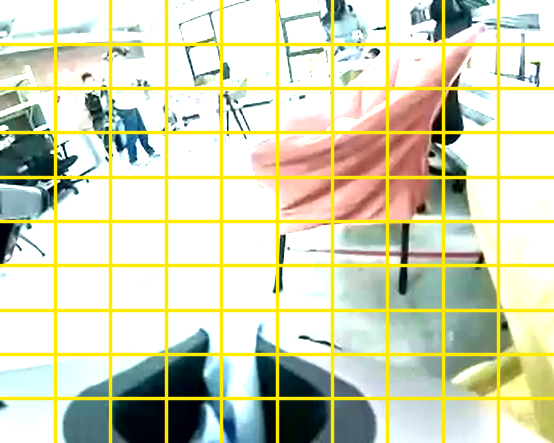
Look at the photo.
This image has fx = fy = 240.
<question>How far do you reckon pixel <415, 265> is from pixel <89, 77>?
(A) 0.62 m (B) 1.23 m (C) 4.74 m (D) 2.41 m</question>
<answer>C</answer>
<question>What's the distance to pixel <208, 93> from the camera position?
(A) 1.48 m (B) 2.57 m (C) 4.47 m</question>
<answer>B</answer>
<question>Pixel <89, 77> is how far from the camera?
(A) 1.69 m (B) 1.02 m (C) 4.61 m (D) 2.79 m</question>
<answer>D</answer>
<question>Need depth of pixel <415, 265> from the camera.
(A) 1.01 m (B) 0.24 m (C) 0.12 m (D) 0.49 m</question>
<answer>A</answer>
